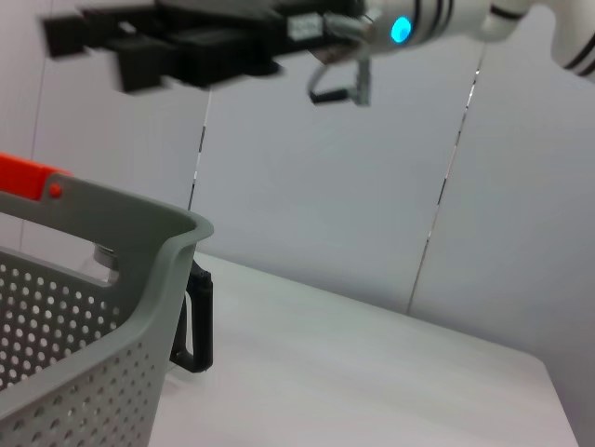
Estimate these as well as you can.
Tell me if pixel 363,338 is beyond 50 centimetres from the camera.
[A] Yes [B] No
[A] Yes
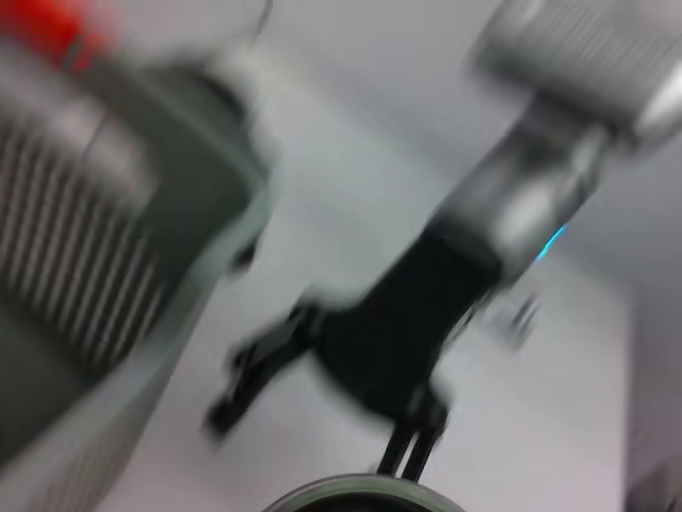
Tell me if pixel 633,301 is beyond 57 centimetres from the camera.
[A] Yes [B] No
[A] Yes
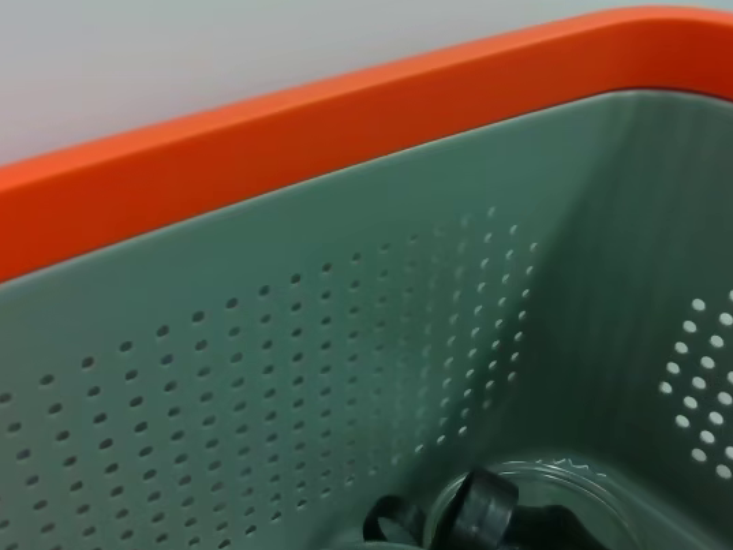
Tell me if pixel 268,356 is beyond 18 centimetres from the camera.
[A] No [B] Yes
[B] Yes
